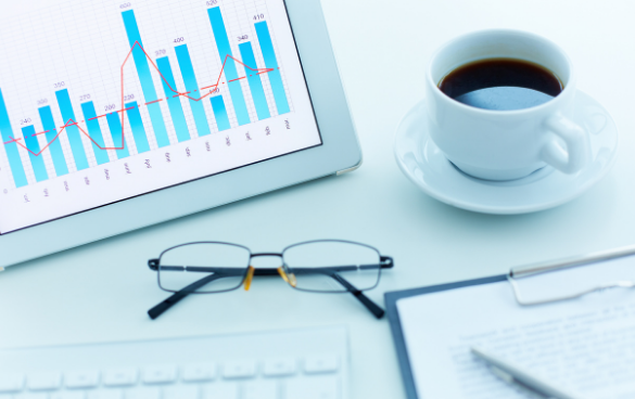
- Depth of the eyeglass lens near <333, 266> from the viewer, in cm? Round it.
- 47 cm.
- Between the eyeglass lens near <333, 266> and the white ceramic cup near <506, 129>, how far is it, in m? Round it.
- 0.13 m.
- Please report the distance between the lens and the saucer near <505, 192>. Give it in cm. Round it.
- 47 cm.
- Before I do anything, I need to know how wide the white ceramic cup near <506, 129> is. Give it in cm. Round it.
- 9 cm.
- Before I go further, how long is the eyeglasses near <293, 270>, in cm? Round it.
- 15 cm.
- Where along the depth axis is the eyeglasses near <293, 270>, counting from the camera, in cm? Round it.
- 47 cm.
